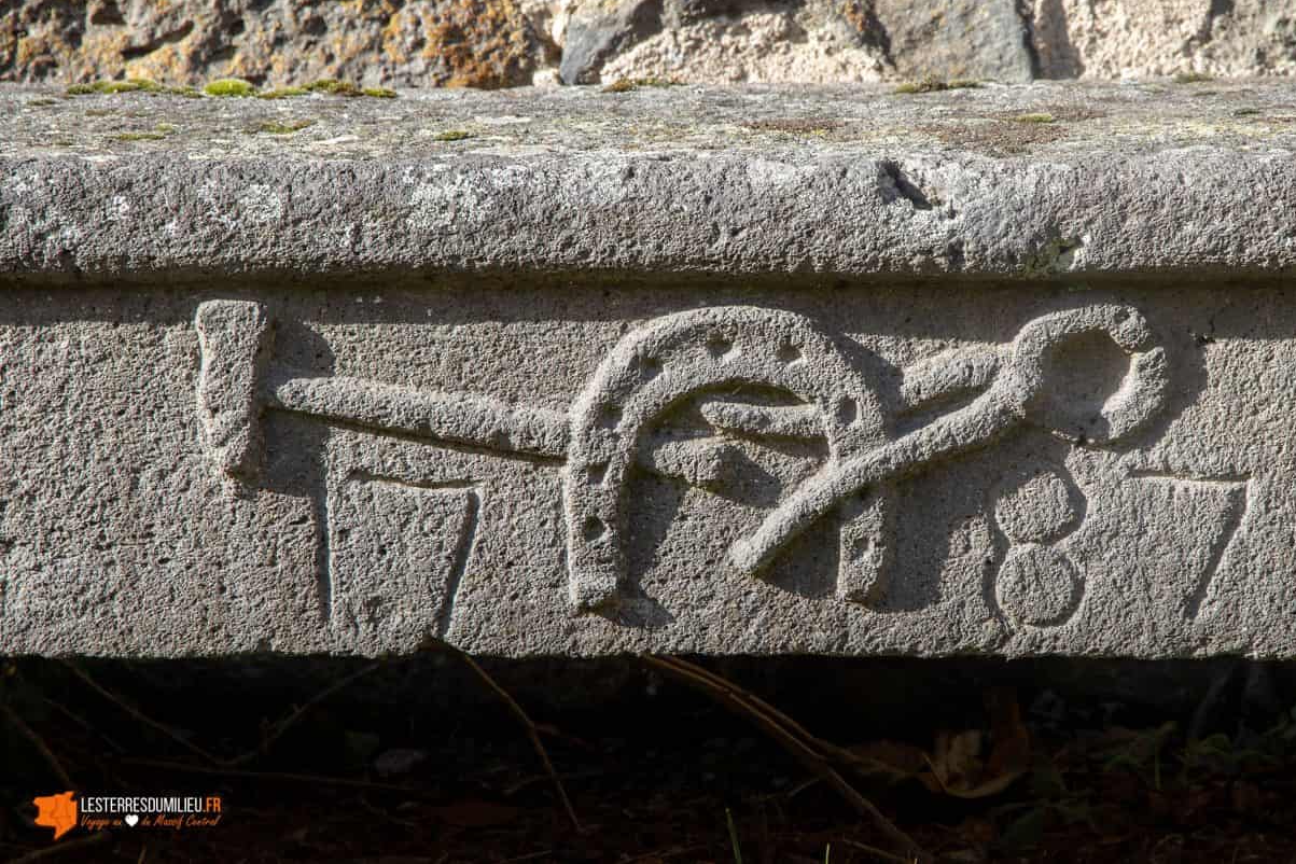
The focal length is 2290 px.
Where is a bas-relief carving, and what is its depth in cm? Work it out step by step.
Pixel: (716, 443)
Endpoints: (211, 458), (1244, 481)
Size in pixels = √((1244 − 211)² + (481 − 458)²) = 1033 px
Real size ≈ 48.3 cm
Depth = focal length × real size / size in pixels = 2290 × 48.3 / 1033 = 107.1 cm
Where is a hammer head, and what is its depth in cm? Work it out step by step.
Pixel: (233, 382)
Endpoints: (231, 300), (234, 478)
Size in pixels = √((234 − 231)² + (478 − 300)²) = 178 px
Real size ≈ 8.2 cm
Depth = focal length × real size / size in pixels = 2290 × 8.2 / 178 = 105.5 cm
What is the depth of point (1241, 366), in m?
1.062
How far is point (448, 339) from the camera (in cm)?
106.8
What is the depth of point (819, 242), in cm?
102.1
